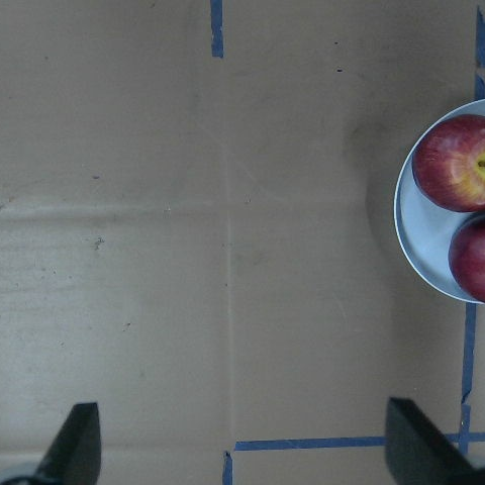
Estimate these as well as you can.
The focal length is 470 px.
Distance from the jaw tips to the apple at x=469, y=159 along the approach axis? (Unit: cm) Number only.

21.4

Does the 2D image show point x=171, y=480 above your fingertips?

no

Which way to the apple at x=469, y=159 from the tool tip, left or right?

right

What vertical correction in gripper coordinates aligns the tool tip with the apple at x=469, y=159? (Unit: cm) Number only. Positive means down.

-10.2

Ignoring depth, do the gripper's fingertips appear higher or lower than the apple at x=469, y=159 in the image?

lower

